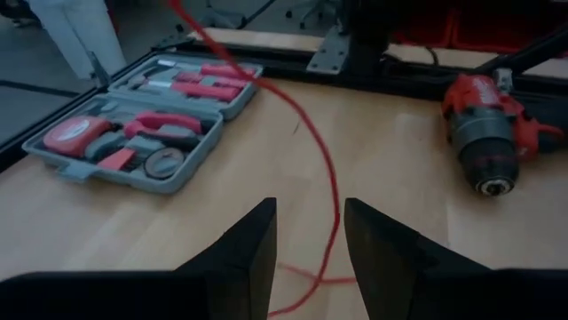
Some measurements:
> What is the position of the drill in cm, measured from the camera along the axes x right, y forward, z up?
20.4, 26.8, 2.9
